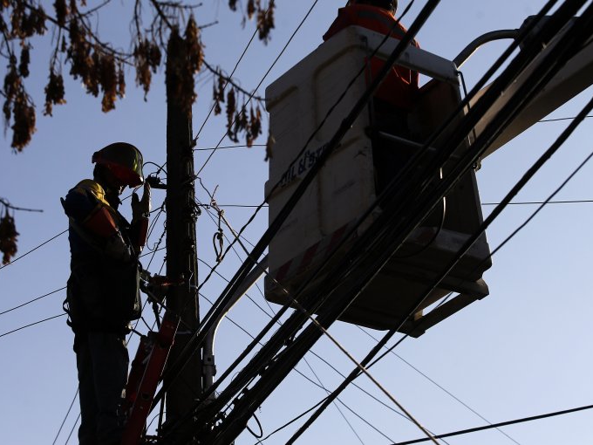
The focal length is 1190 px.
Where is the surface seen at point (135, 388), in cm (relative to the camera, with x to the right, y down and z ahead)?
(-107, 111, 789)

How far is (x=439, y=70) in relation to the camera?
761cm

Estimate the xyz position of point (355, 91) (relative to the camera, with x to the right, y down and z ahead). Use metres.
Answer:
(0.36, -0.80, 7.27)

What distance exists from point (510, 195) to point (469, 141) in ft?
7.00

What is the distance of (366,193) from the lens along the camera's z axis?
687cm

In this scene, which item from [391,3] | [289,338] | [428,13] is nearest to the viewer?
[428,13]

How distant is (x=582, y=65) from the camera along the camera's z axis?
23.2 feet

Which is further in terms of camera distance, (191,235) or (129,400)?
(191,235)

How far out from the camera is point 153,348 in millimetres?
7813

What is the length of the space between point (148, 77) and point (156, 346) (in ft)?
12.0

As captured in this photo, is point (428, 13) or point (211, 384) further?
point (211, 384)

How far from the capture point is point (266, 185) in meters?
7.91

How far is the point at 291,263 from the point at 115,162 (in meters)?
1.64

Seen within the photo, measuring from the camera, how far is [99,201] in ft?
24.7

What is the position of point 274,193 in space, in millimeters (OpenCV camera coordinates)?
(-146, -191, 7772)

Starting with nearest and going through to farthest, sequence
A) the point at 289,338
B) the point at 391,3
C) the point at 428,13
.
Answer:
1. the point at 428,13
2. the point at 289,338
3. the point at 391,3

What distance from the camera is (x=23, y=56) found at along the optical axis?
4.53m

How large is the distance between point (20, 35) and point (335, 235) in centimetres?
294

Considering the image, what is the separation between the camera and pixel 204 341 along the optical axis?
8.48 metres

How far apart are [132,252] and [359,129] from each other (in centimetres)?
177

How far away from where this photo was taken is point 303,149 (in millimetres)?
7332

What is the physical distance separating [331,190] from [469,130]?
5.71 feet

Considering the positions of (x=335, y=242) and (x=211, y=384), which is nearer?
(x=335, y=242)
